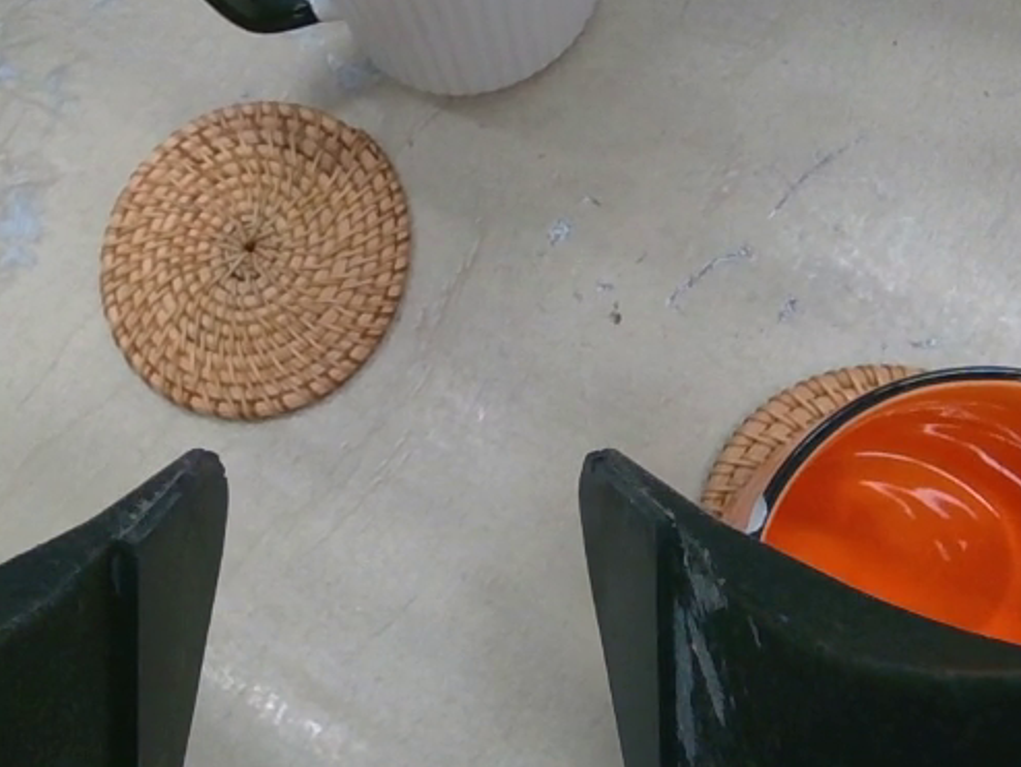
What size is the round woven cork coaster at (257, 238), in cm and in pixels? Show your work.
Physical span ≈ 10.6 cm
Edges: (256, 104), (256, 418)
Span in the image = 418 − 104 = 314 px
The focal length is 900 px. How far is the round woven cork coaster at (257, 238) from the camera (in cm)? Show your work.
Depth = focal length × physical span / span in the image = 900 × 10.6 / 314 = 30.4 cm
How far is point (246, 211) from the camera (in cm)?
29.5
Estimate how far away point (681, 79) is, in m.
0.277
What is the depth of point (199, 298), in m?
0.293
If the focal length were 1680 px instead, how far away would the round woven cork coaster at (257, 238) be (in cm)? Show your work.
Depth = focal length × physical span / span in the image = 1680 × 10.6 / 314 = 56.7 cm
